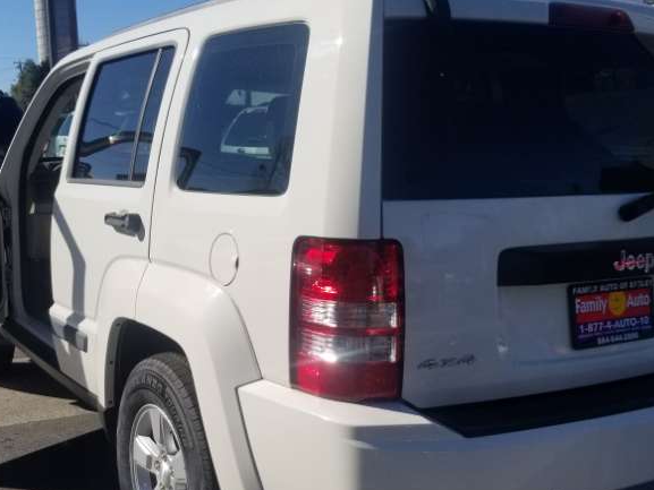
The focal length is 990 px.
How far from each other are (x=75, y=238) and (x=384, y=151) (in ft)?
6.41

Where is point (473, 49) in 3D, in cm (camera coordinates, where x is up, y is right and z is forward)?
(58, 43, 301)

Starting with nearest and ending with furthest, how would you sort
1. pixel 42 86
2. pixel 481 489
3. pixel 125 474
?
pixel 481 489 < pixel 125 474 < pixel 42 86

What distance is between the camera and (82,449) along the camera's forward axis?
199 inches

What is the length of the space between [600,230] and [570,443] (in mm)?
677

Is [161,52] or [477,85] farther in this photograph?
[161,52]

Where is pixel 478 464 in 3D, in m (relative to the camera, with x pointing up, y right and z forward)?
(-0.60, 0.42, 2.71)

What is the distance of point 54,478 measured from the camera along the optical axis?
463 centimetres

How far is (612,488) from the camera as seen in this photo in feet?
9.88

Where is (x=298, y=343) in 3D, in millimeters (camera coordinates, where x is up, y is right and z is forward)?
(-281, -81, 2817)

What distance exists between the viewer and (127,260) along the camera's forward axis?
3.72 meters

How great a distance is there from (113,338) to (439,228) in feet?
5.11

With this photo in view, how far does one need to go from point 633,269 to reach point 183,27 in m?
1.81

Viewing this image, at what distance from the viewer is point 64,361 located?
443cm

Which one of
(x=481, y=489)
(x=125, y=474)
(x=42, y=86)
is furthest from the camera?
(x=42, y=86)

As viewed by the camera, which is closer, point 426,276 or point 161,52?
point 426,276

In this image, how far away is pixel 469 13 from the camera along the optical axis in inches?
118

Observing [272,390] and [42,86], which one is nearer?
[272,390]

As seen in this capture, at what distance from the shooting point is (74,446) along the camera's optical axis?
5106 mm

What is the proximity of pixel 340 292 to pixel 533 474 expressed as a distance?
0.75 m

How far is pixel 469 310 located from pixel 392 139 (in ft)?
1.75

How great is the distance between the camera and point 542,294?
9.88ft

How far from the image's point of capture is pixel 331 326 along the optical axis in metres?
2.77
